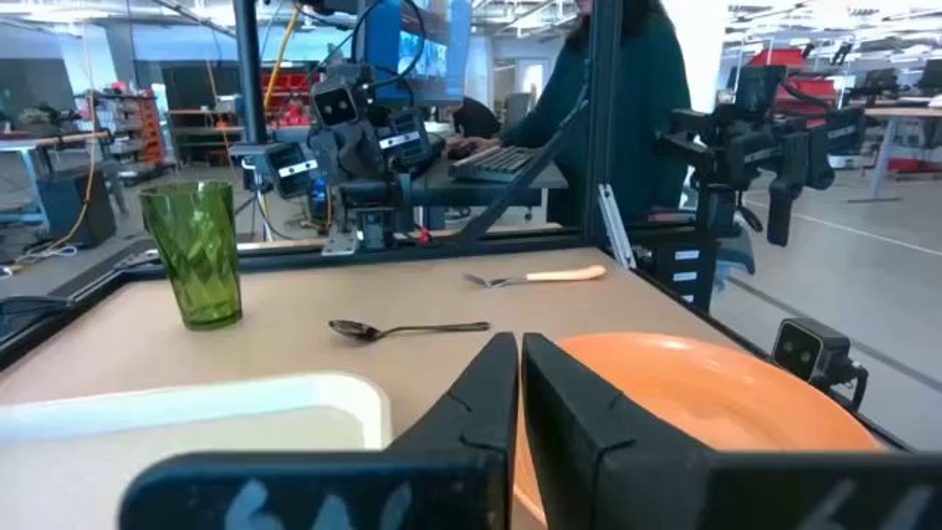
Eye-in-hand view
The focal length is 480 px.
- gripper needs to line up with the spoon seen at (361, 331) — move left or right?
A: left
B: right
- A
- With the gripper camera fixed, should the plate seen at (724, 396) be shifted right or left to centre it horizontally?
A: left
B: right
- A
- Should the gripper move down or up in the image if it needs to back off from the plate seen at (724, 396)?
A: up
B: down
- A
